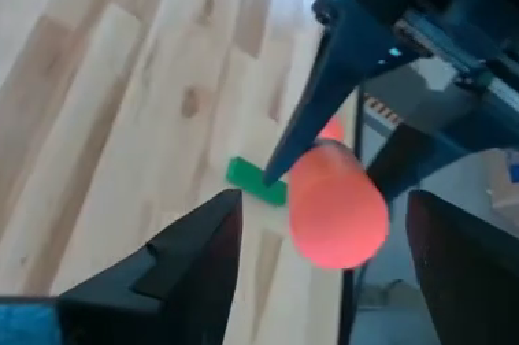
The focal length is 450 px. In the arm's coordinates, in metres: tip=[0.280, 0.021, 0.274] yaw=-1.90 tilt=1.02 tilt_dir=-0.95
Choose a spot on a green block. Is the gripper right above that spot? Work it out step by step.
Green block: at (244, 174)
Going straight down, the gripper lands at: (15, 289)
Offset right in the image ≈ 0.184 m
Offset up in the image ≈ 0.125 m
Image right, in the arm's axes = (cos(yaw), sin(yaw)) = (cos(-1.90), sin(-1.90)) = (-0.323, -0.946)
Image up, in the arm's axes = (-sin(yaw), cos(yaw)) = (0.946, -0.323)
Move = offset right × image right + offset up × image up = 0.184 × (-0.323, -0.946) + 0.125 × (0.946, -0.323) = (0.059, -0.214) m
Goal = tip + move = (0.280, 0.021) + (0.059, -0.214) = (0.339, -0.193) m
Distance to move = √(0.059² + (-0.214)²) = 0.222 m
Lined up (within 0.02 m)? 0.222 ≥ 0.02, so no
